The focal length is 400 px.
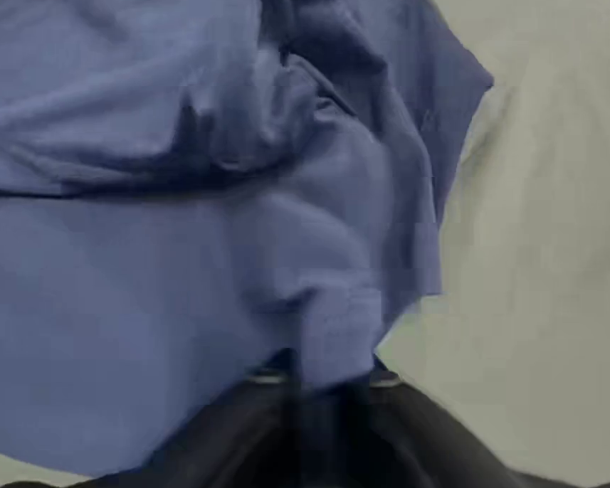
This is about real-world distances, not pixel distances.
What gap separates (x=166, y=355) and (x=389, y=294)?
6.7cm

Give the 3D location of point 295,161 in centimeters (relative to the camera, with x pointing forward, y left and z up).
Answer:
(12.9, 0.3, 2.7)

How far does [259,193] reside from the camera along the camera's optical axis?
12.9cm

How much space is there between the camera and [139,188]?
13.7 centimetres

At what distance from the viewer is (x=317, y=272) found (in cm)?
11.0

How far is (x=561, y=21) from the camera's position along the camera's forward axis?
0.175 metres

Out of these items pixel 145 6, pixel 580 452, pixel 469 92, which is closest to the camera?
pixel 580 452

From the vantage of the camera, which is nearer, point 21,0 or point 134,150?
point 134,150

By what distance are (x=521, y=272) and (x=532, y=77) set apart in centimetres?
9.8

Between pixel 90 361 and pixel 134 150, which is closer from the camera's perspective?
pixel 90 361

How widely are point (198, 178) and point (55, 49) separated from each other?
106 mm

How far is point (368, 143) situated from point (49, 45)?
0.160 meters

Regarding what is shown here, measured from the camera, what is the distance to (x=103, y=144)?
13.1 cm

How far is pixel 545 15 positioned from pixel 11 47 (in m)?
0.297

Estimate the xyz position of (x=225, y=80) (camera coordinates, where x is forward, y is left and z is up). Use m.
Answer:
(0.134, 0.029, 0.058)

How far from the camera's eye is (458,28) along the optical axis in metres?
0.171

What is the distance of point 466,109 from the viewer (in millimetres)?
133

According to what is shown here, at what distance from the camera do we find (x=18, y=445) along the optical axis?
0.115 meters

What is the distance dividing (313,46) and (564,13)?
0.538ft

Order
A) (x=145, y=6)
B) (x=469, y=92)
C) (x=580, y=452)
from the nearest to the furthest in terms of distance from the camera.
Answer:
(x=580, y=452), (x=469, y=92), (x=145, y=6)

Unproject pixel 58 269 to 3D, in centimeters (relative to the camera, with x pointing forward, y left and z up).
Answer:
(12.0, 8.2, -1.1)

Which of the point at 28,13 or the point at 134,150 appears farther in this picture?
the point at 28,13

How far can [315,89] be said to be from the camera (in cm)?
14.2
